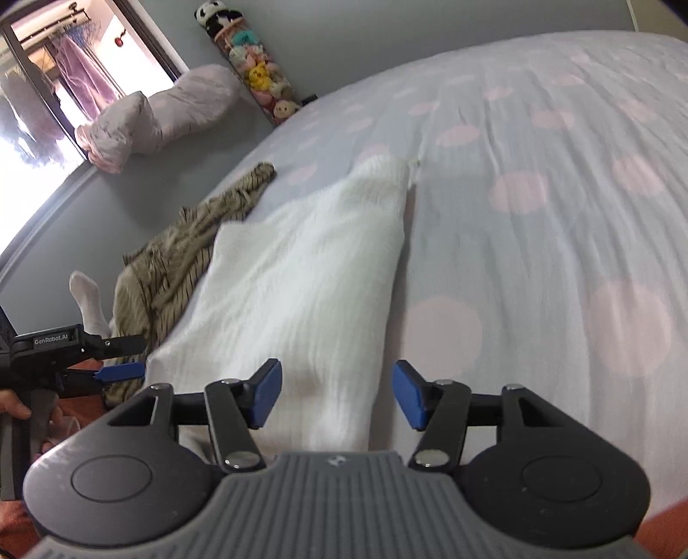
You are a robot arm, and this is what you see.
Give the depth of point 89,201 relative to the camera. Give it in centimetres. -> 112.9 cm
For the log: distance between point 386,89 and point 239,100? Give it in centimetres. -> 148.1 cm
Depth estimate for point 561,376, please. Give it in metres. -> 0.143 m
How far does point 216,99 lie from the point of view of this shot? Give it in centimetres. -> 152.3 cm
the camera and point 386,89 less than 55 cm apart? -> nope
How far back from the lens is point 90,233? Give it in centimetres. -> 115.1 cm
